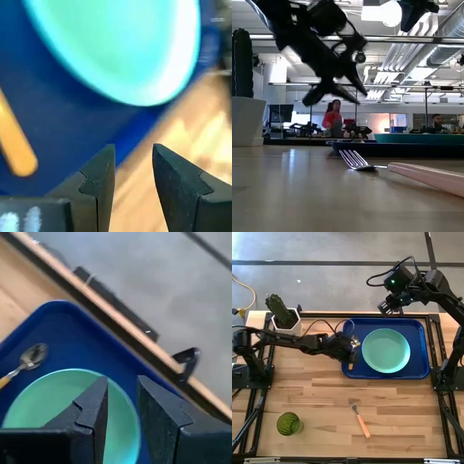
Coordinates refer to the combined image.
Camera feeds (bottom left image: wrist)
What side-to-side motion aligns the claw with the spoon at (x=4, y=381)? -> Left: 0.21 meters
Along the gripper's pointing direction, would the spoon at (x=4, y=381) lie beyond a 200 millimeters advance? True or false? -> True
